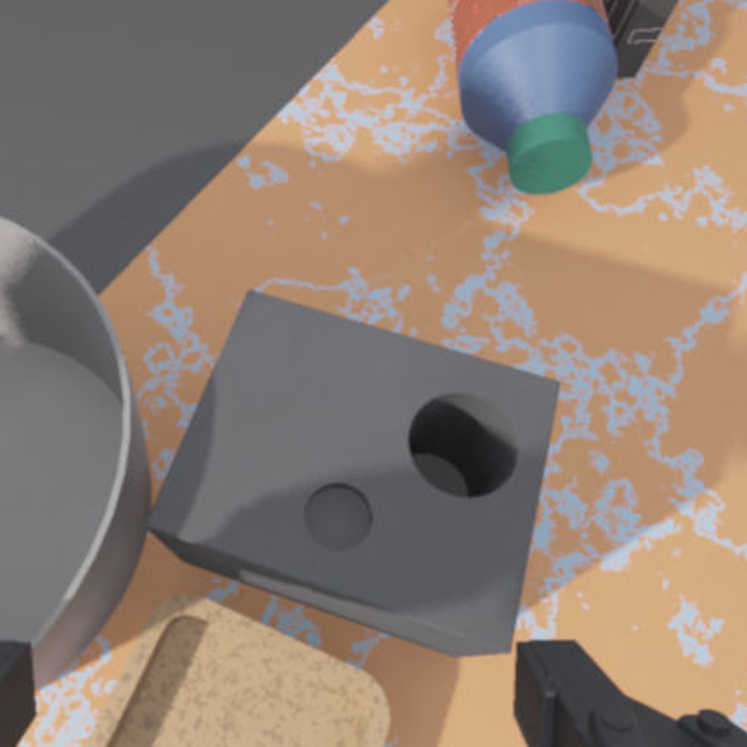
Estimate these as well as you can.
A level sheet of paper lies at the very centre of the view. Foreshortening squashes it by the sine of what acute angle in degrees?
65
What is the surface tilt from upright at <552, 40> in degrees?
56
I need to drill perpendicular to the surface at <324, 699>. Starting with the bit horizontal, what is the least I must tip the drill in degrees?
90
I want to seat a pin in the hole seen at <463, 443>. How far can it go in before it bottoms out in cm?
5.4
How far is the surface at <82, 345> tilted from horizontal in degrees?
81
